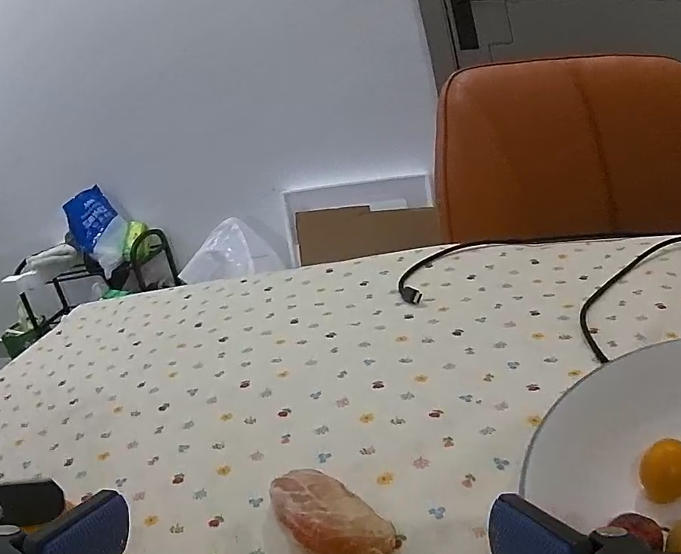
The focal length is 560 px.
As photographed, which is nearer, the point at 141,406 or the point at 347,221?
the point at 141,406

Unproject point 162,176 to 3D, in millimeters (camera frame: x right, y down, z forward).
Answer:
(-582, -346, 1804)

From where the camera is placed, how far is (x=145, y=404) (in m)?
0.346

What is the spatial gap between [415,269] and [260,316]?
12.9 centimetres

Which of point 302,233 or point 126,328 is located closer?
point 126,328

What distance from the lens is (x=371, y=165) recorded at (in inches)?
64.76

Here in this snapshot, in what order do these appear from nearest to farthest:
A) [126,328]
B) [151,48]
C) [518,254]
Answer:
[518,254] < [126,328] < [151,48]

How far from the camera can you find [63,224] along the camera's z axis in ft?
6.460

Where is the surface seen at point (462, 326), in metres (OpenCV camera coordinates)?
(0.078, 0.031, 0.358)

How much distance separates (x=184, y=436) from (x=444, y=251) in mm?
263

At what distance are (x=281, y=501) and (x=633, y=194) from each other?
55.1 cm

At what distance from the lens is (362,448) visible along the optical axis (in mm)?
264

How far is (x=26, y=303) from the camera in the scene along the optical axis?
1892 millimetres

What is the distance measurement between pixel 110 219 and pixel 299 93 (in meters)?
0.765

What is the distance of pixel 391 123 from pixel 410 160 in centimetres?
12.1

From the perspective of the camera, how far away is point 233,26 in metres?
1.560

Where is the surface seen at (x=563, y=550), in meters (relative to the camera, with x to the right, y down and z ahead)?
(0.040, 0.046, 0.085)

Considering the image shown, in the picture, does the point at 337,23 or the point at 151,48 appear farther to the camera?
the point at 151,48

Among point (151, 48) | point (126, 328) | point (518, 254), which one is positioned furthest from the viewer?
point (151, 48)

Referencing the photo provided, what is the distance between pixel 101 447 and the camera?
0.309 metres

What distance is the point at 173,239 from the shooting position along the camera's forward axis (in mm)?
1885

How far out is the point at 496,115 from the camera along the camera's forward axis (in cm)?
54.8

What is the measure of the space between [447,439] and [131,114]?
1.768 metres
